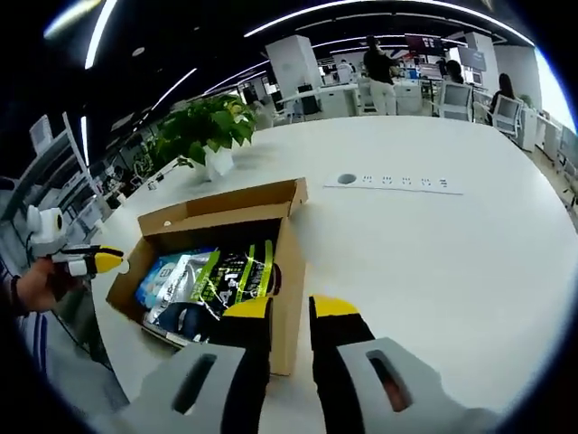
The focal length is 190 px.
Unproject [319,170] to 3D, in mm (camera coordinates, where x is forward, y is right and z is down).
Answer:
(454, 71, -105)

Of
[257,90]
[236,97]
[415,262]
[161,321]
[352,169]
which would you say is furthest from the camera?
[257,90]

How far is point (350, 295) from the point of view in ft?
0.660

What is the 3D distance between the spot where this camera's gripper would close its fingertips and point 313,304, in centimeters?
3.2

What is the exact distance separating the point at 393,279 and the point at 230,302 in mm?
184

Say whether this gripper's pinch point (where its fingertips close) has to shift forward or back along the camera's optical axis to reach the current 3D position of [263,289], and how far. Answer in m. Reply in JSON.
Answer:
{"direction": "forward", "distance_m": 0.033}

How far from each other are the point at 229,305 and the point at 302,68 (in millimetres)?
5586

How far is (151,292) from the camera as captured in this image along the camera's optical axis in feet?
0.768

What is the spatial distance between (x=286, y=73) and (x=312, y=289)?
5.675m

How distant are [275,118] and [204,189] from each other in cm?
413.4

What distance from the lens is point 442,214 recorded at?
23.6 cm

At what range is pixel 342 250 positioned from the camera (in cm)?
25.5

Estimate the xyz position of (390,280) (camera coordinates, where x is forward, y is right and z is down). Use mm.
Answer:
(197, 122, 81)

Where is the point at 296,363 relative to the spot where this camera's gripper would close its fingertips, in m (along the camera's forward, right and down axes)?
(0.027, -0.004, 0.102)

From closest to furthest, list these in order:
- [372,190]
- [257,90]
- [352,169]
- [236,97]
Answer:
[372,190] → [352,169] → [236,97] → [257,90]

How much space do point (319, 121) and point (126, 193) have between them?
541.5 cm

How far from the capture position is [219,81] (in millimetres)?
4695

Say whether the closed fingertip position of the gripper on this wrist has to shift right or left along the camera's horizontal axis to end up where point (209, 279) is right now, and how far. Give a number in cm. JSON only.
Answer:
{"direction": "left", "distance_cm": 10.0}

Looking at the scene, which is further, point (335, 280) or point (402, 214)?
point (402, 214)

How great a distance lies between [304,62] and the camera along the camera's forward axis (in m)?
3.908

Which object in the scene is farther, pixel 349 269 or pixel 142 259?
pixel 142 259

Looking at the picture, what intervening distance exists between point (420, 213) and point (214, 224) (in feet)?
1.015

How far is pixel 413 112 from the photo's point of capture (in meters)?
1.976

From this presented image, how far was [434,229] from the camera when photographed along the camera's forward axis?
224 mm

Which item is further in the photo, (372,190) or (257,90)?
(257,90)

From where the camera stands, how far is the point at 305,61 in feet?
12.809

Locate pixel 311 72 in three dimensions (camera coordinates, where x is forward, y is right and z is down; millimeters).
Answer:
(4132, 575, -3825)
